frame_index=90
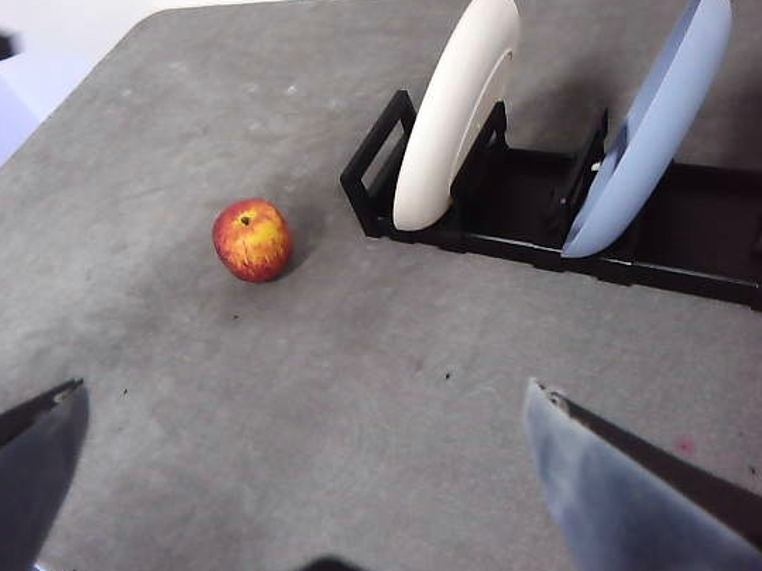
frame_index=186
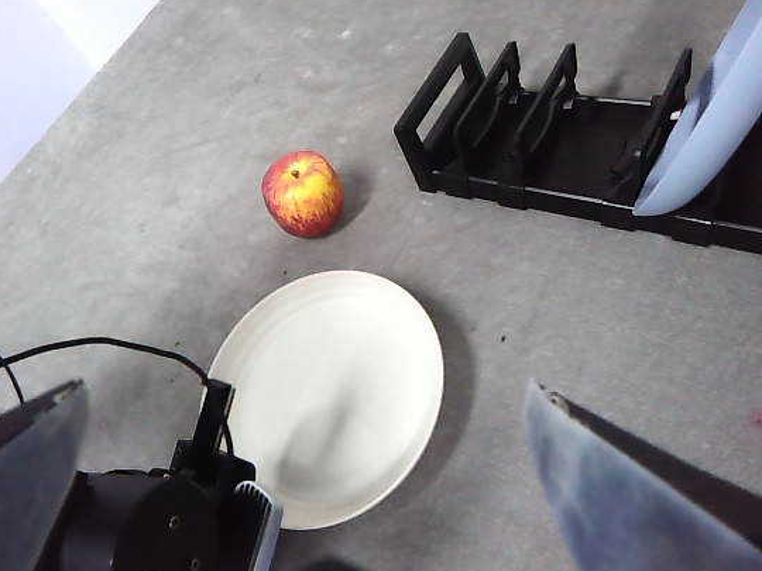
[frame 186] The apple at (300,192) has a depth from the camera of 0.553 meters.
